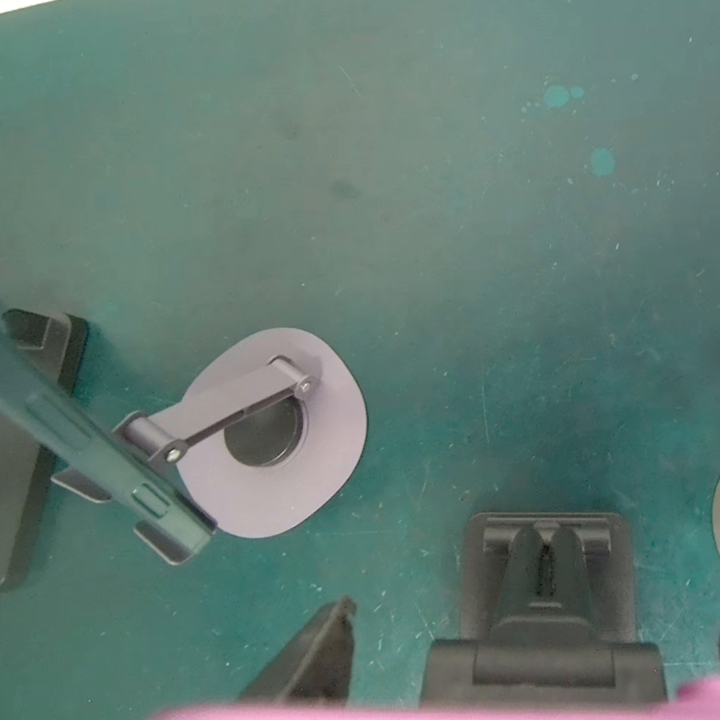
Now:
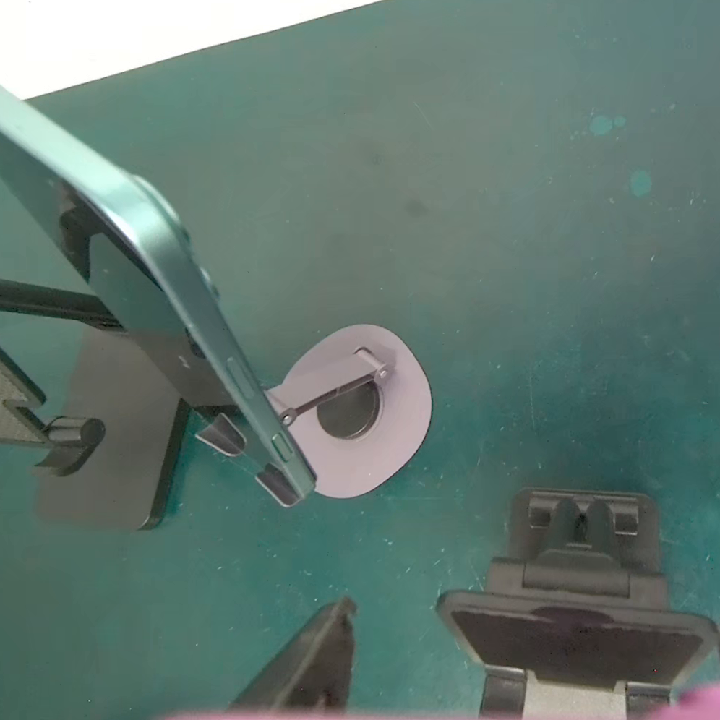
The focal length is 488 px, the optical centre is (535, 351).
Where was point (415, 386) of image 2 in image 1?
[346, 400]
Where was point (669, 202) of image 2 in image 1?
[634, 183]
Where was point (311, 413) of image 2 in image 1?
[214, 440]
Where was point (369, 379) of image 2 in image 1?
[288, 394]
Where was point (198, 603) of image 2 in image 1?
[74, 682]
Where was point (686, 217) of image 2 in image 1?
[652, 199]
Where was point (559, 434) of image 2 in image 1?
[517, 450]
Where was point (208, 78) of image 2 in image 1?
[81, 31]
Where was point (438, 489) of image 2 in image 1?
[377, 520]
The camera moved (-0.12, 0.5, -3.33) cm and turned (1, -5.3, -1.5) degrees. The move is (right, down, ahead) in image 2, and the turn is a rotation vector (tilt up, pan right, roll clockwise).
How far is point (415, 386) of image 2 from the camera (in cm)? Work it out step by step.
Same point in image 1: (346, 400)
Lens distortion: small
Without the rotation = (346, 400) rotated by (-1, 5.3, 1.5) degrees = (395, 403)
Shift in x = 395 - 415 = -20 px
Pixels from centre = 395 - 535 = -140 px
Depth = (focal length · move right - pixels from centre · move ahead) / shift = (488 · (-0.12) - (-140) · (-3.33)) / (-20) = (-58.56 - 466.2) / (-20) = -524.76 / (-20) = 26.2 cm
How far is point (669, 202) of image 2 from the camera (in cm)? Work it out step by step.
Same point in image 1: (634, 183)
Lens distortion: small, but non-square pixels can throw off triangulation
Depth ≈ 27.5 cm
